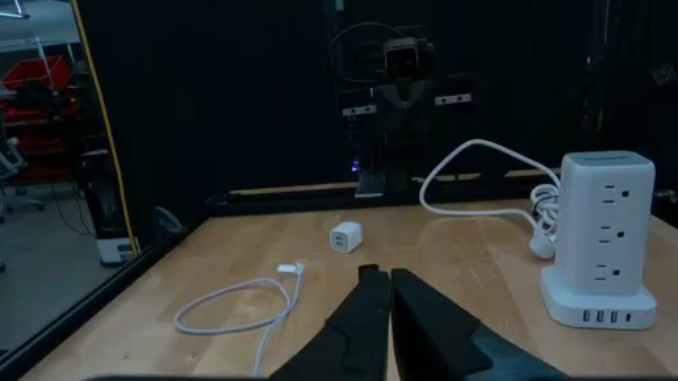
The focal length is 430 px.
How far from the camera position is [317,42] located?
3.884ft

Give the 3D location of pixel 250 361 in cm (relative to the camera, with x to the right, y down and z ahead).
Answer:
(-8.2, 15.8, 38.6)

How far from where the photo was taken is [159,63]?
134.0 cm

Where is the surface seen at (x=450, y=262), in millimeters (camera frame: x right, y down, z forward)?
(144, 93, 545)

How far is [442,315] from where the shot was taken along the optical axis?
75mm

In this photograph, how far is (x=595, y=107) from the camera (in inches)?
29.67

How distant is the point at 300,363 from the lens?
0.060 metres

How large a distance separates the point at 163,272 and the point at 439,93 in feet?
1.496

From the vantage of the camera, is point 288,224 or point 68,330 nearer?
point 68,330

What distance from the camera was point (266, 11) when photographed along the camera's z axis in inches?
47.35

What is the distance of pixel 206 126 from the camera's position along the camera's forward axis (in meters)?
1.356

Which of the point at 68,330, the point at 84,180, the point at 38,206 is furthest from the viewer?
the point at 38,206

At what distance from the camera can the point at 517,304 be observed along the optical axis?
0.435 metres

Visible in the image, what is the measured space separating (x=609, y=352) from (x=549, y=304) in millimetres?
70

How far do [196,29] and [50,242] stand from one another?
10.549ft

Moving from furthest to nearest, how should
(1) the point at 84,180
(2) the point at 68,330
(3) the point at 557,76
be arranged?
(1) the point at 84,180 > (3) the point at 557,76 > (2) the point at 68,330

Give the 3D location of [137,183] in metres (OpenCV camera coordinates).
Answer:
(-0.710, -0.024, 1.510)

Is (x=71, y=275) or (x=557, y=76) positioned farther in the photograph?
(x=71, y=275)

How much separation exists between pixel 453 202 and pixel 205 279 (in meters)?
0.456

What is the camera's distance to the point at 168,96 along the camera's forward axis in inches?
53.76

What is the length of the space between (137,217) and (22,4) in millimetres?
3985

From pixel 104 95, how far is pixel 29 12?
3.797 m

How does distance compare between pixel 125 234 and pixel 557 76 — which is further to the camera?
pixel 125 234
